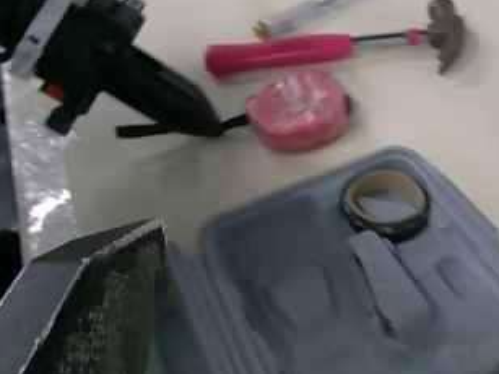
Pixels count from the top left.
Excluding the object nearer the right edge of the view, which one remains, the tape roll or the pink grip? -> the pink grip
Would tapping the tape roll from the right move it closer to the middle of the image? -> yes
